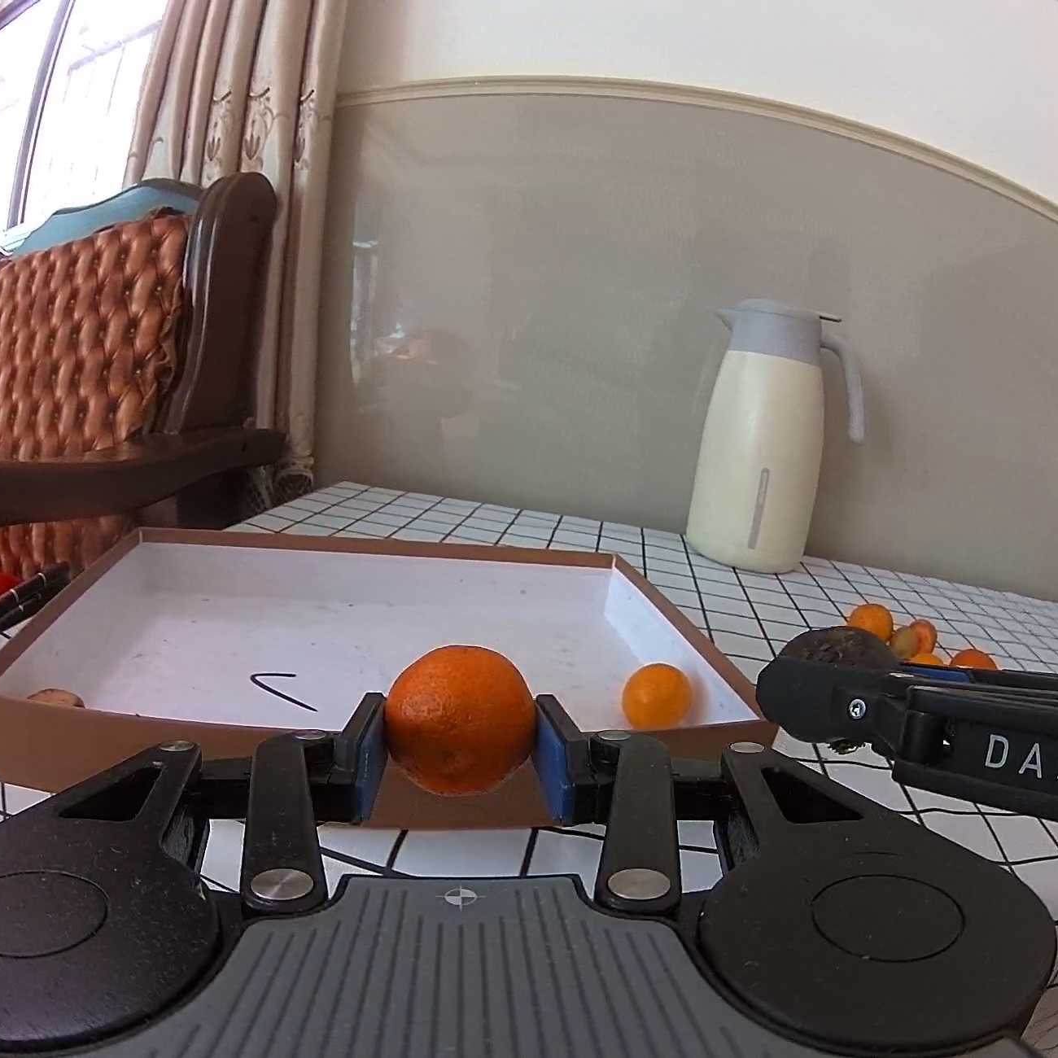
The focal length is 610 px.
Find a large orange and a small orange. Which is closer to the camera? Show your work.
Large orange: pixel (460, 719), depth ≈ 12.8 cm
Small orange: pixel (657, 694), depth ≈ 27.0 cm
Compare the depths: 12.8 < 27.0
Closer: large orange
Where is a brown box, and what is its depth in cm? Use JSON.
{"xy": [123, 734], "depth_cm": 18.1}
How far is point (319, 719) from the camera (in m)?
0.27
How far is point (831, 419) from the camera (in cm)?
61.0
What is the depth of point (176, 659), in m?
0.30
